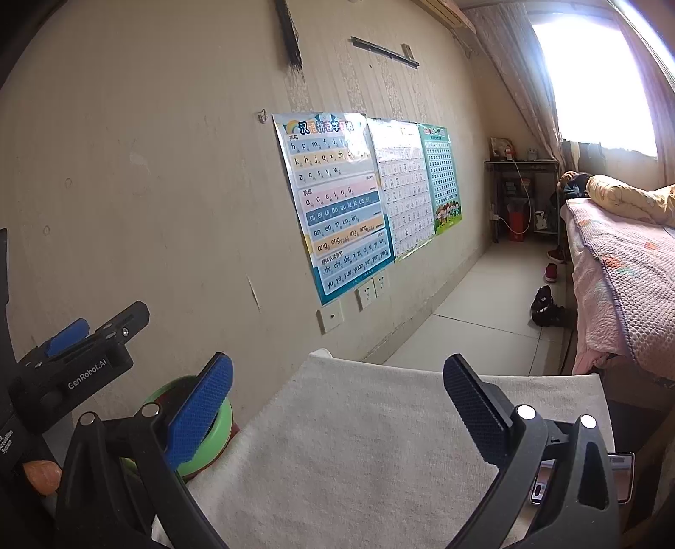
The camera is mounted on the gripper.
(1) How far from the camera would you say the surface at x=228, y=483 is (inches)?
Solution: 9.5 inches.
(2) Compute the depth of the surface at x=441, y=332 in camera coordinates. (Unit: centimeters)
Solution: Depth: 115.5 centimeters.
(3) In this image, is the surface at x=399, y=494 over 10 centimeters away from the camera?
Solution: Yes
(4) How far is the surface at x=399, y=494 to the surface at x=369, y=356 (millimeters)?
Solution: It comes to 805 millimeters.
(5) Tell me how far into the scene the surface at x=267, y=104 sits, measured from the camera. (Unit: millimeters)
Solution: It's roughly 590 millimeters from the lens.
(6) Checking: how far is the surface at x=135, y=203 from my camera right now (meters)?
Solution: The camera is 0.419 meters from the surface at x=135, y=203.
